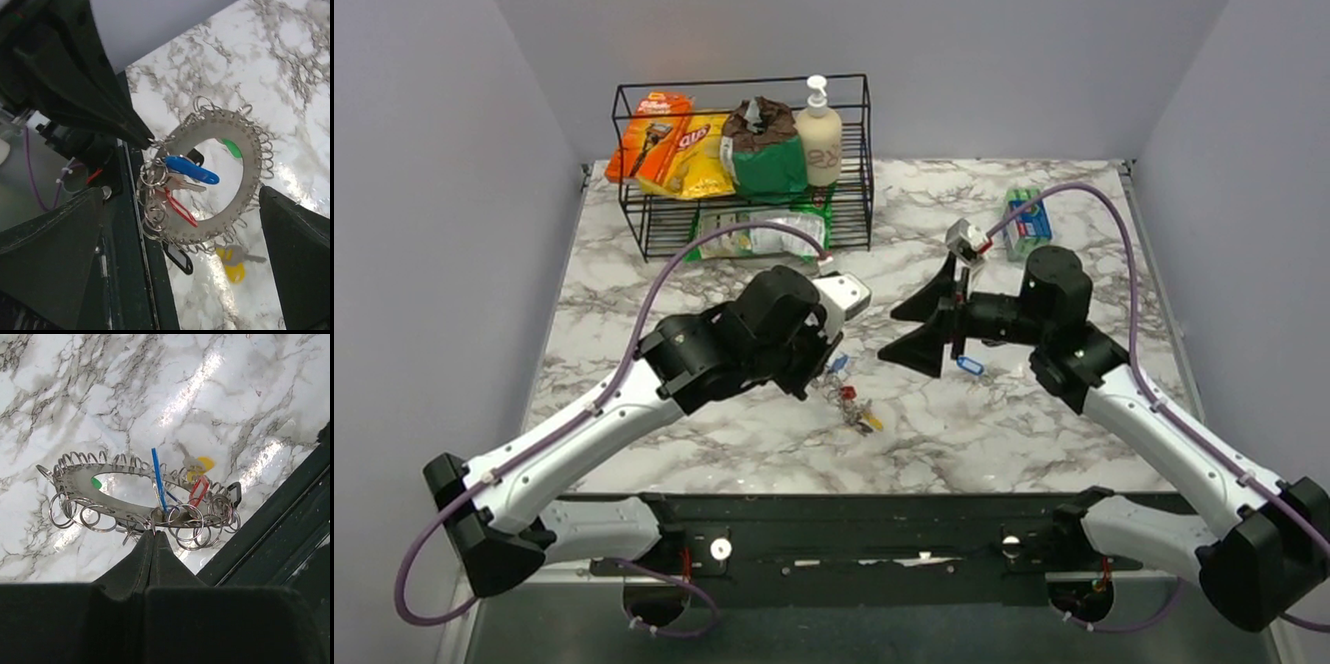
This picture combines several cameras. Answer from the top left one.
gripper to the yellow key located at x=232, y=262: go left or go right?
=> Right
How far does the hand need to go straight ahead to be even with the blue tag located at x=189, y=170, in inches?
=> 2.4 inches
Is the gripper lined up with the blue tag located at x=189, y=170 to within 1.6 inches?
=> No
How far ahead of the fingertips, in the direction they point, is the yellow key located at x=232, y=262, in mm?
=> 54 millimetres
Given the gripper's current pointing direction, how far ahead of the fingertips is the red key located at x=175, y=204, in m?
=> 0.052 metres
